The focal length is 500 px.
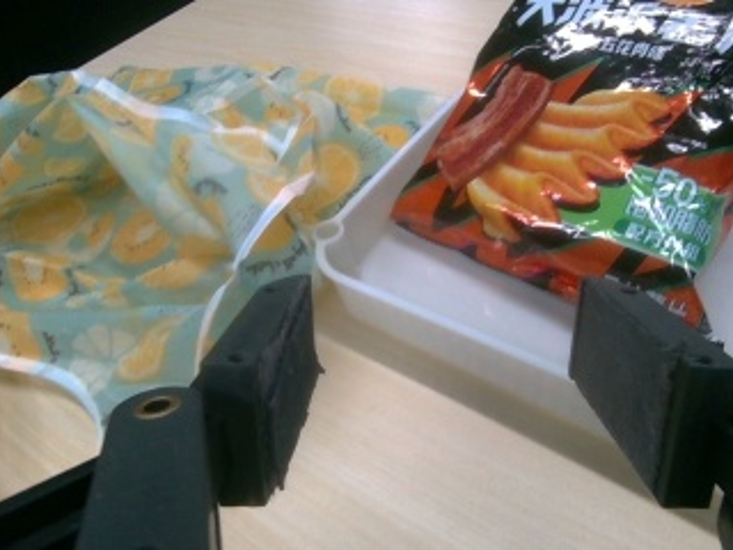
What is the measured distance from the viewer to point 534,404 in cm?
21.3

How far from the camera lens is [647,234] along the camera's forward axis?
0.195 m

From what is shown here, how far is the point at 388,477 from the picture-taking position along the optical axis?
207 millimetres

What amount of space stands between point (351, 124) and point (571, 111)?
14.9cm

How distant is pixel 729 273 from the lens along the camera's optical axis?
236 millimetres

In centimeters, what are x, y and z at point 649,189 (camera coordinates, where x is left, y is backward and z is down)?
(-11.7, -19.7, -3.5)

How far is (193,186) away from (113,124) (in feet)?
0.198

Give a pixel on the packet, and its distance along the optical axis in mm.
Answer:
[601,147], 209 mm

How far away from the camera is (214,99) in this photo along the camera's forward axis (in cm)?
35.3

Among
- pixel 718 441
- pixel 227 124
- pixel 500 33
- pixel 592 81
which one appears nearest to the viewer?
pixel 718 441

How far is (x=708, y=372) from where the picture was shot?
0.064 meters

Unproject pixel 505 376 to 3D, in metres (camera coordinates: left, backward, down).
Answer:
(-0.059, -0.208, 0.043)

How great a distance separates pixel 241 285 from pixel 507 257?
127 mm

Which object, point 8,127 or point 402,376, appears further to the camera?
point 8,127

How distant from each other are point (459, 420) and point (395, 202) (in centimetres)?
12.6

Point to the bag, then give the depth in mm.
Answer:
(85, 216), 363 mm

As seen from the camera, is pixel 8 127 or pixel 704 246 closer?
pixel 704 246

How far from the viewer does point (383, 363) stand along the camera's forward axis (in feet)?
0.797

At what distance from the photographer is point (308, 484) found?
21.2 cm
